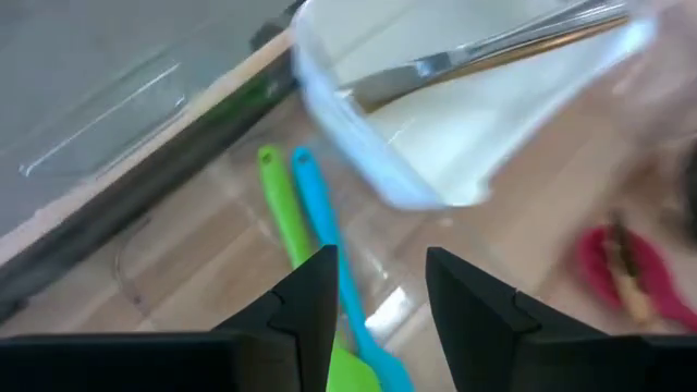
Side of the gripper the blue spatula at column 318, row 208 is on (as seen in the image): left
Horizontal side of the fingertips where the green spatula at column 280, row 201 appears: left
